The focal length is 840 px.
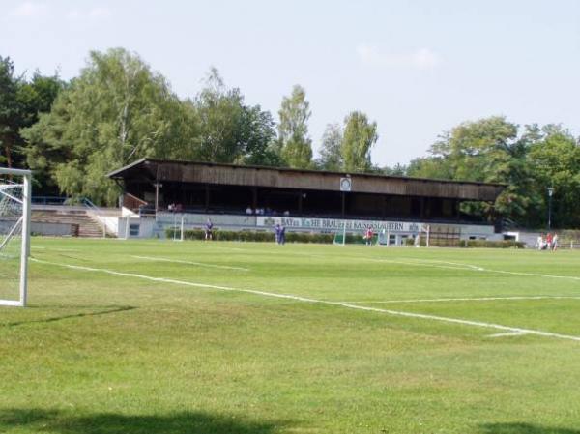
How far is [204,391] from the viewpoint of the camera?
8359 mm

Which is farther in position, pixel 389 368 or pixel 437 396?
pixel 389 368

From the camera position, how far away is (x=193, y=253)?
3791 centimetres

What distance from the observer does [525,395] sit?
8.74 metres

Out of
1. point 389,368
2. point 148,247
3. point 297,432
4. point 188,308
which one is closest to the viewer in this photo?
point 297,432

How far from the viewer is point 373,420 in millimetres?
7391

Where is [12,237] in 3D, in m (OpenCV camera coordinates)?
(-5.18, 0.38, 15.59)

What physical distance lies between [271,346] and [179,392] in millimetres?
3138

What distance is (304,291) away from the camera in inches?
774

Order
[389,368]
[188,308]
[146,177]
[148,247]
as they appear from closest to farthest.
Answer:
[389,368], [188,308], [148,247], [146,177]

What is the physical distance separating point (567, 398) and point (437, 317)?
689 cm

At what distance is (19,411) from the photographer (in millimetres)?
7285

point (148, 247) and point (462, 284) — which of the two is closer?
point (462, 284)

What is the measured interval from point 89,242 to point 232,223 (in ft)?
96.8

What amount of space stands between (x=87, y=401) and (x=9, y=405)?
27.2 inches

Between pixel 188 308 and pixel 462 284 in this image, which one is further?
pixel 462 284

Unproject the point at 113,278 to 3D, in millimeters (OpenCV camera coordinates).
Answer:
(-4448, 1560, 21094)

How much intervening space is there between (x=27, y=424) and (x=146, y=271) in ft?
58.8

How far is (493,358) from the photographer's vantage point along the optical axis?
11.2 m

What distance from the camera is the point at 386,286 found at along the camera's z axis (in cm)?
2244

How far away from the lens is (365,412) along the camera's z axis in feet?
25.2

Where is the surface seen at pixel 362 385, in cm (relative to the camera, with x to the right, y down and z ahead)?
(77, 181, 898)

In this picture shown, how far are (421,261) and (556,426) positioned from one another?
103 feet
